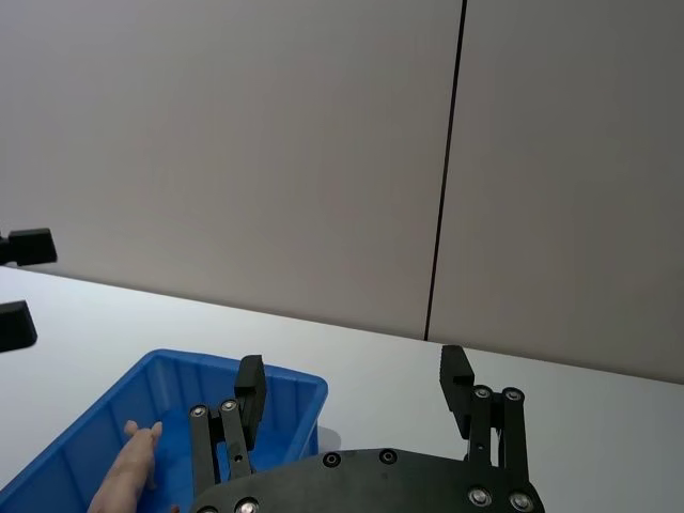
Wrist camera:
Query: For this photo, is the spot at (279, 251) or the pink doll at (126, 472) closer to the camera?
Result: It's the pink doll at (126, 472).
